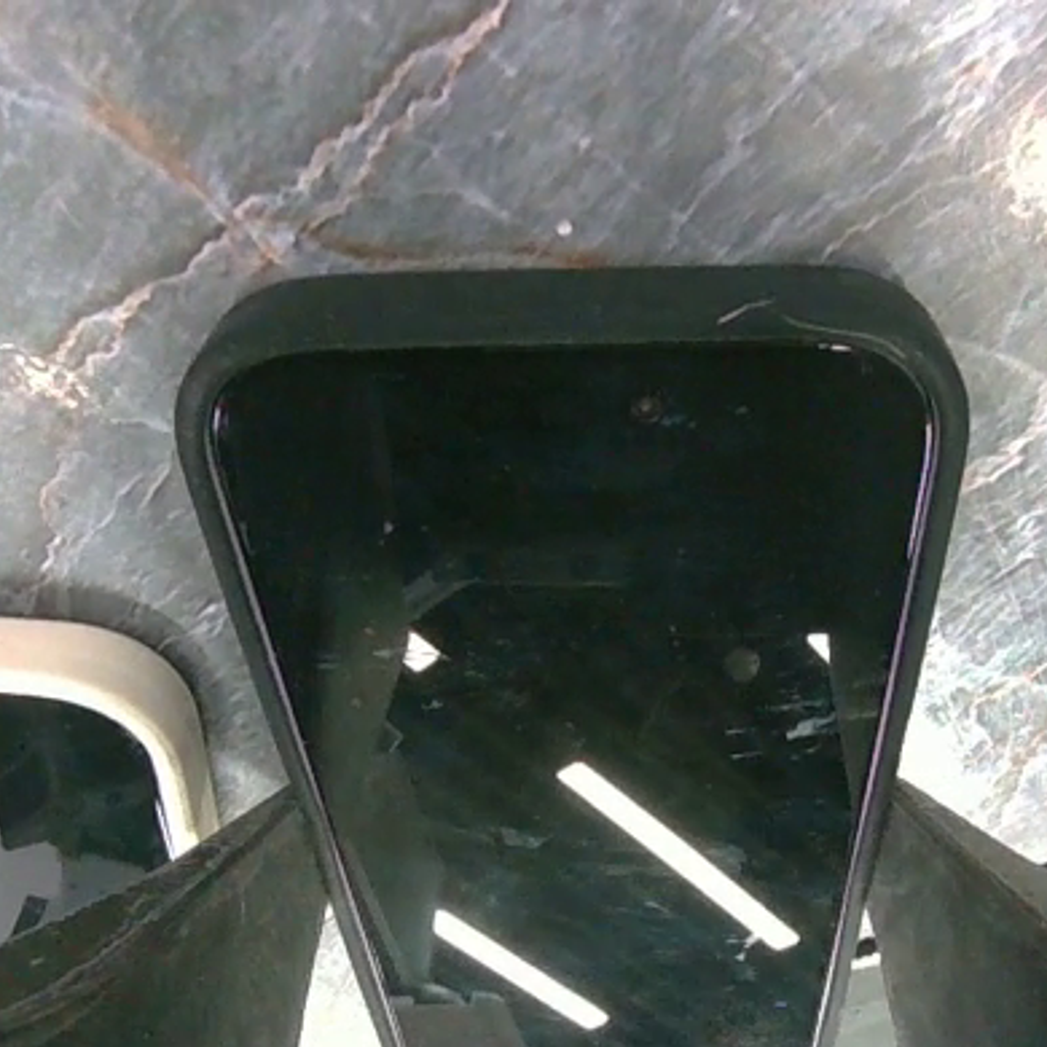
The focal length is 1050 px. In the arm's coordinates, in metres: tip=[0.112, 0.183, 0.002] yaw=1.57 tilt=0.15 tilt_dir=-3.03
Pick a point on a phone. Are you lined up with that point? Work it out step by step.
Phone: at (575, 645)
Going straight down, the gripper lands at: (596, 793)
Offset right in the image ≈ -0.001 m
Offset up in the image ≈ 0.040 m
Image right, in the arm's axes = (cos(yaw), sin(yaw)) = (cos(1.57), sin(1.57)) = (0.001, 1.000)
Image up, in the arm's axes = (-sin(yaw), cos(yaw)) = (-1.000, 0.001)
Move = offset right * image right + offset up * image up = -0.001 * (0.001, 1.000) + 0.040 * (-1.000, 0.001) = (-0.040, -0.001) m
New position = tip + move = (0.112, 0.183) + (-0.040, -0.001) = (0.072, 0.182) m
Distance to move = sqrt((-0.040)^2 + (-0.001)^2) = 0.040 m
Lined up (within 0.02 m)? 0.040 >= 0.02, so no
